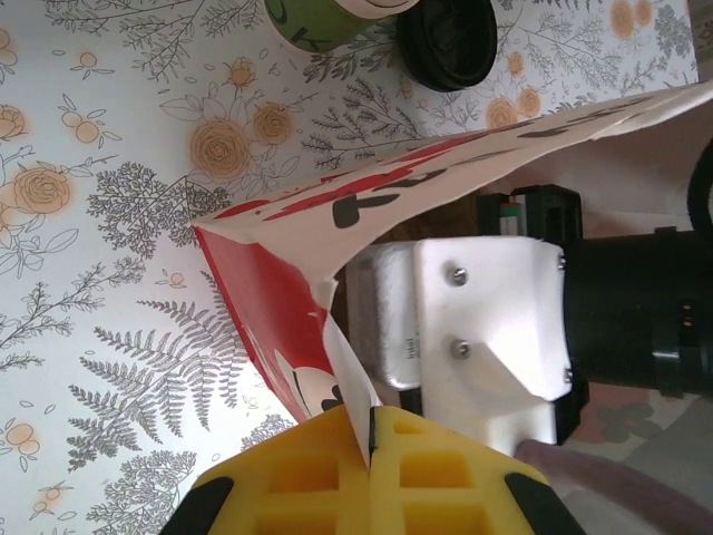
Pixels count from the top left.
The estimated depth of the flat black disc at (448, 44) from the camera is 13.9 in.
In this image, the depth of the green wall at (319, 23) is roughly 10.2 in.
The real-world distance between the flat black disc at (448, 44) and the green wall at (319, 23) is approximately 5.5 in.
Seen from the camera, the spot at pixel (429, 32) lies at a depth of 13.2 in.
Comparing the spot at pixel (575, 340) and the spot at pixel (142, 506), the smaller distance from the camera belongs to the spot at pixel (575, 340).
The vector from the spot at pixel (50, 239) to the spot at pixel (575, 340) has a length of 11.1 in.
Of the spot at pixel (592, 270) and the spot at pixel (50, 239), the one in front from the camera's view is the spot at pixel (592, 270).
